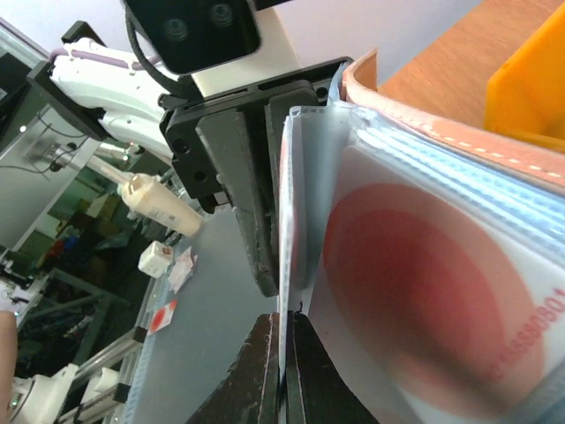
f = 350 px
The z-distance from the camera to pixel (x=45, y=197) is 833 mm.
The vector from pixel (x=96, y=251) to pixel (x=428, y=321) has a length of 5038 mm.
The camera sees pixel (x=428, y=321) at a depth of 93 mm.
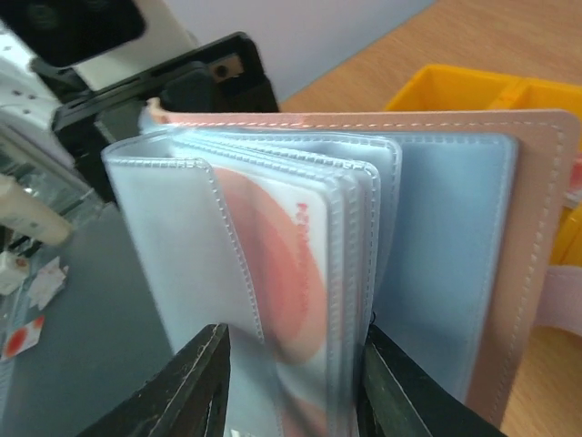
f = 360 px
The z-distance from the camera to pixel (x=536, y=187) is 77 mm.
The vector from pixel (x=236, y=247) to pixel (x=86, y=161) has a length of 115 mm.
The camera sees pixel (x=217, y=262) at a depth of 88 mm.
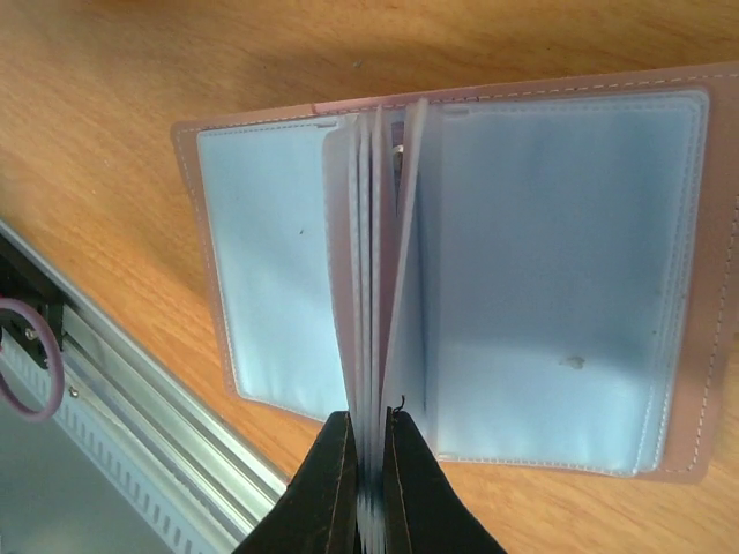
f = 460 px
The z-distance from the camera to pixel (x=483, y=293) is 113 mm.
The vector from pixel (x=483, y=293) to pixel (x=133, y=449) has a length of 290 mm.
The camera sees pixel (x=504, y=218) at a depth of 107 mm.
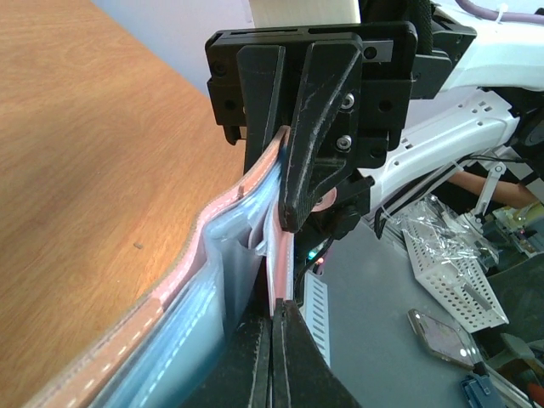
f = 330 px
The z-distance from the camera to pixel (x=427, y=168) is 395 mm.
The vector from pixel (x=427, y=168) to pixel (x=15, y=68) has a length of 479 mm.
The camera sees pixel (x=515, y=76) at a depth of 307 mm.
